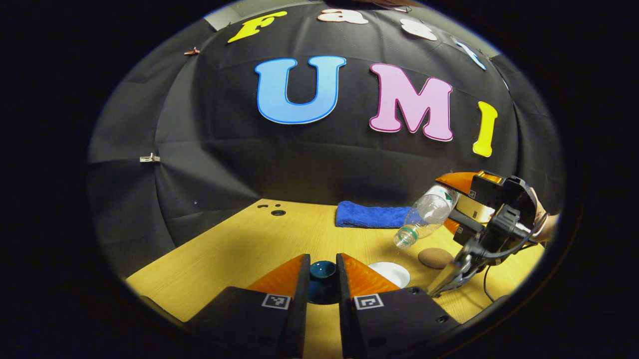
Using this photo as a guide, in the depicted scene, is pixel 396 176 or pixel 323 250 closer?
pixel 323 250

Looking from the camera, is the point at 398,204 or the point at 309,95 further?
the point at 398,204

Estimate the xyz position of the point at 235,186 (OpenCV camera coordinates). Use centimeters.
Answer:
(-36.7, 1.3, 63.0)

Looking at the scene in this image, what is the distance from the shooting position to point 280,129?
514 millimetres

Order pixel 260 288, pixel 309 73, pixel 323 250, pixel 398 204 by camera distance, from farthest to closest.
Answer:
pixel 398 204 → pixel 309 73 → pixel 323 250 → pixel 260 288

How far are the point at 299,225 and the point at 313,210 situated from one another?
0.451 feet

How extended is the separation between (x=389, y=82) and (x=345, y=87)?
0.16 m

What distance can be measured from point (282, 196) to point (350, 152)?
1.121 feet

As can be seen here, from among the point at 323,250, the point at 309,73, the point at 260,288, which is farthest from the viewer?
the point at 309,73

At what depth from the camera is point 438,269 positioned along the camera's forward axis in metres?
0.22

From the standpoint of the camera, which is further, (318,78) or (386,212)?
(386,212)

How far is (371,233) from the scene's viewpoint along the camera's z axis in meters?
0.42

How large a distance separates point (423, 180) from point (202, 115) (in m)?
0.94

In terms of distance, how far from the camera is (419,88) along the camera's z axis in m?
0.38

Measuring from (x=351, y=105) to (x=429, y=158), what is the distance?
1.162ft

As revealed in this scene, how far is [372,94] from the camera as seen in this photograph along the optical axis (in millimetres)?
439

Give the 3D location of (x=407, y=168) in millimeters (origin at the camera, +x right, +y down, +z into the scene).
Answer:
(319, -65, 514)

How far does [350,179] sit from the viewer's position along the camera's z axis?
1.867 ft

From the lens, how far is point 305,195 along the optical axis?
63.0 cm

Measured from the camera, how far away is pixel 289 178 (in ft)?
1.99

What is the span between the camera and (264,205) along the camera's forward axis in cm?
62.9

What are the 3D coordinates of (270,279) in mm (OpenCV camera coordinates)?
(-34, 76, 89)

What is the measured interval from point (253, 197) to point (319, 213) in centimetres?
31.8
